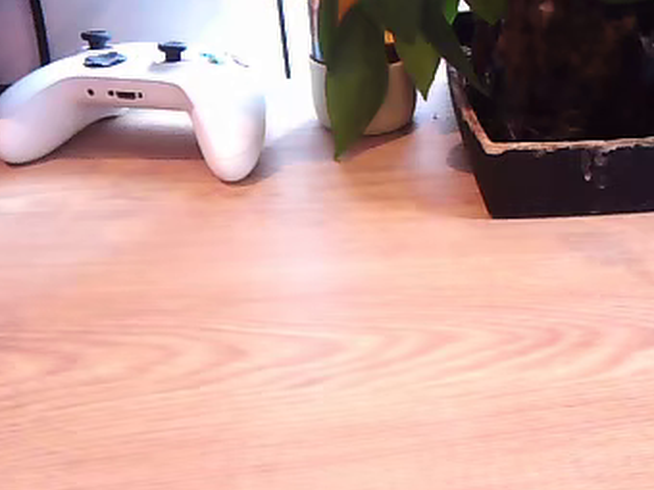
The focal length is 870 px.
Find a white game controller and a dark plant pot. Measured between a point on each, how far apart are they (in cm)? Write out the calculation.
White game controller: pixel (50, 104), depth ≈ 50.3 cm
Dark plant pot: pixel (620, 175), depth ≈ 44.3 cm
Offset across the image ≈ 31.9 cm
Depth offset = 50.3 - 44.3 = 6.0 cm
Distance = sqrt(offset across the image^2 + depth offset^2) = sqrt(31.9^2 + 6.0^2) = 32.5 cm
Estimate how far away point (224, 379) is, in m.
0.346
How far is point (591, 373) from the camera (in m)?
0.350
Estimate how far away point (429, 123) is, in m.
0.556
